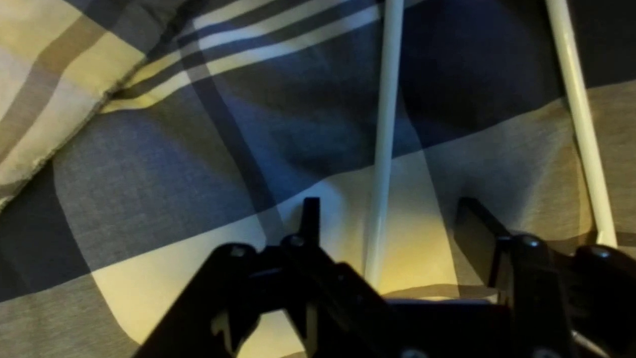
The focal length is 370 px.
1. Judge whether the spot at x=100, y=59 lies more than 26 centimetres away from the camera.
No
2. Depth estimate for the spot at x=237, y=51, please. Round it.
~15 centimetres
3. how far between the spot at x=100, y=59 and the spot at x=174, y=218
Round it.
~7 centimetres
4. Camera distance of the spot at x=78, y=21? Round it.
~12 centimetres
